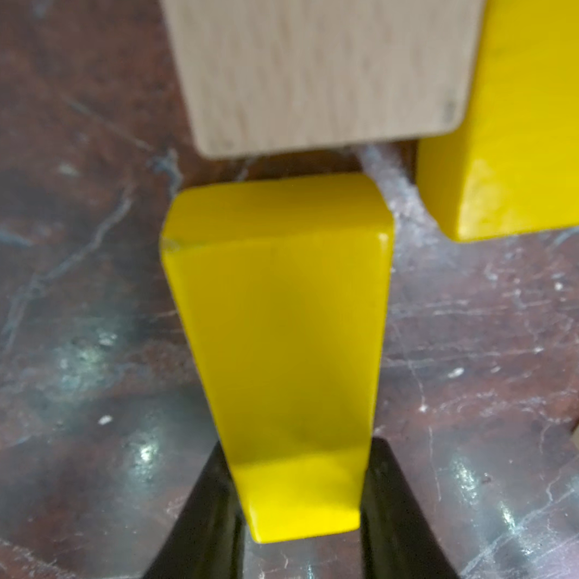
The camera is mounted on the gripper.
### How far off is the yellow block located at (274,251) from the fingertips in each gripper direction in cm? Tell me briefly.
0.4 centimetres to the left, 6.7 centimetres up and 2.1 centimetres back from the fingertips.

